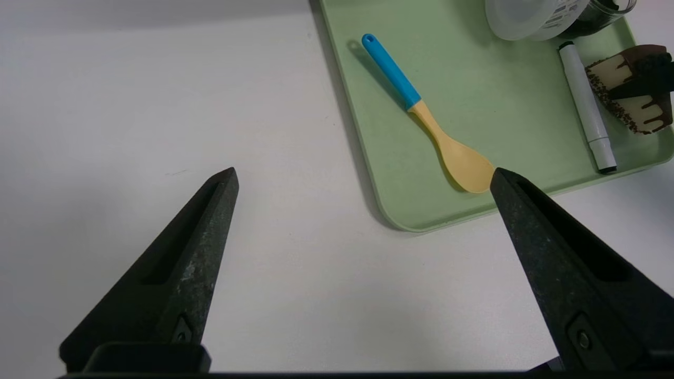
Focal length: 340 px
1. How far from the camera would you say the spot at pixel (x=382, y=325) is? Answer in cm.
Estimated at 27.8 centimeters.
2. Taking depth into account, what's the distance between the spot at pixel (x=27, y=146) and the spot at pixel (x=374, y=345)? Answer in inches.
The distance is about 11.9 inches.
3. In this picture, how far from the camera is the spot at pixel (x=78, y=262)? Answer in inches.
Estimated at 9.4 inches.
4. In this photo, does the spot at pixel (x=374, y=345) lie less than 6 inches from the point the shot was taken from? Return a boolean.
false
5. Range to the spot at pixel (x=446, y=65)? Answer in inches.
Around 13.6 inches.
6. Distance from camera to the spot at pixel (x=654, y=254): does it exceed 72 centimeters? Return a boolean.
false
